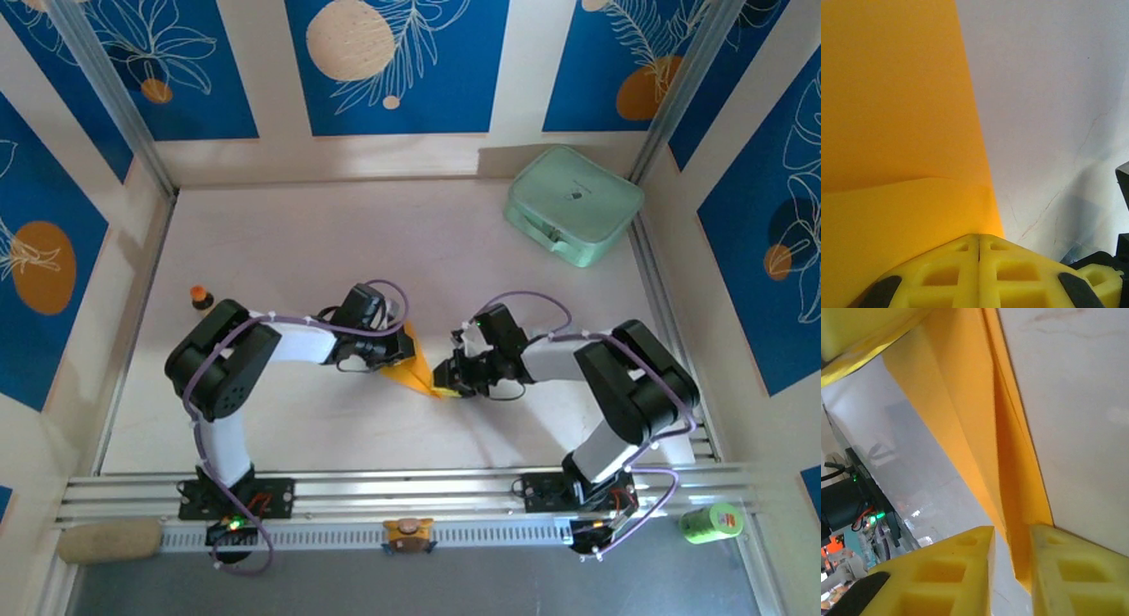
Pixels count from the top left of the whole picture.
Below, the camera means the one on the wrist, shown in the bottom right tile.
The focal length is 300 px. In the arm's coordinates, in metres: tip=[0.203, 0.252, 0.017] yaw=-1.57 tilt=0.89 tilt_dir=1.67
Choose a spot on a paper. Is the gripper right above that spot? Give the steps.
Paper: pixel (972, 387)
Where the gripper would land: (1016, 537)
Gap right in the image ≈ -0.027 m
Gap up in the image ≈ 0.041 m
Image right, in the arm's axes = (cos(yaw), sin(yaw)) = (cos(-1.57), sin(-1.57)) = (0.001, -1.000)
Image up, in the arm's axes = (-sin(yaw), cos(yaw)) = (1.000, 0.001)
Move = gap right * image right + gap up * image up = -0.027 * (0.001, -1.000) + 0.041 * (1.000, 0.001) = (0.041, 0.027) m
Goal = tip + move = (0.203, 0.252) + (0.041, 0.027) = (0.244, 0.279) m
Distance to move = sqrt(0.041^2 + 0.027^2) = 0.049 m
Lined up (within 0.02 m)? 0.049 >= 0.02, so no
